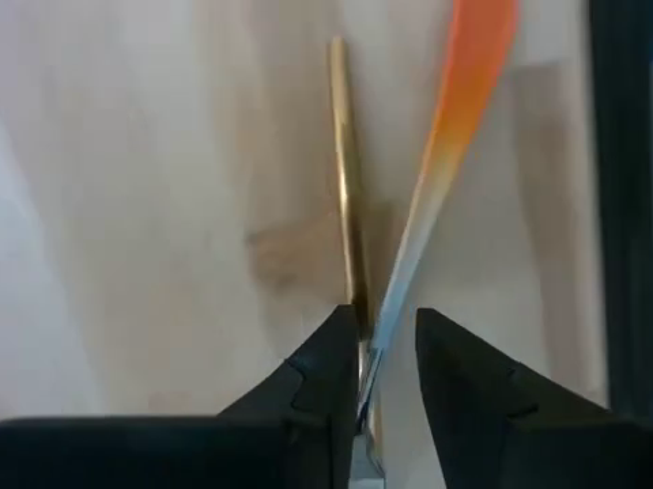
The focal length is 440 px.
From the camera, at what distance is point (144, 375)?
4.44 inches

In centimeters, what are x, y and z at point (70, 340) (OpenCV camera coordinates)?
(-6.1, 2.3, 10.8)

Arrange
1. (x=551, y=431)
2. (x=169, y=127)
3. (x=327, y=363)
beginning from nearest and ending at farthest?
(x=551, y=431), (x=327, y=363), (x=169, y=127)

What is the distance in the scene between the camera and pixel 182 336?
11.2 centimetres

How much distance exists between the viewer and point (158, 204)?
104 mm

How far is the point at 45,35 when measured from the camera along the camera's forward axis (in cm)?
9.4

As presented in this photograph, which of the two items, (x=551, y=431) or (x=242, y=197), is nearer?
(x=551, y=431)

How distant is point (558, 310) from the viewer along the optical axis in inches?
4.99

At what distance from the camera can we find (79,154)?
100 mm

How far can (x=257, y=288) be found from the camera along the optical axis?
11.2 centimetres

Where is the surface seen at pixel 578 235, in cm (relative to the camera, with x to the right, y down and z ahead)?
(7.2, -0.3, 12.2)

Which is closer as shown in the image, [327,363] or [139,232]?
[327,363]

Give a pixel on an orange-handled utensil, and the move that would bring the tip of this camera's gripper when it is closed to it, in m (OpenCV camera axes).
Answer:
(461, 94), offset (0.018, -0.058, 0.000)

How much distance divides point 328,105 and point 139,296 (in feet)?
0.213

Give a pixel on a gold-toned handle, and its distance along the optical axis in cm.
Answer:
[344, 177], 10.9 cm

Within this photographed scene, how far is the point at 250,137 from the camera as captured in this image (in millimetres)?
104

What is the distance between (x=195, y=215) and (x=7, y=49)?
1.96 inches

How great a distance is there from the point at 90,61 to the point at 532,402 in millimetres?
107
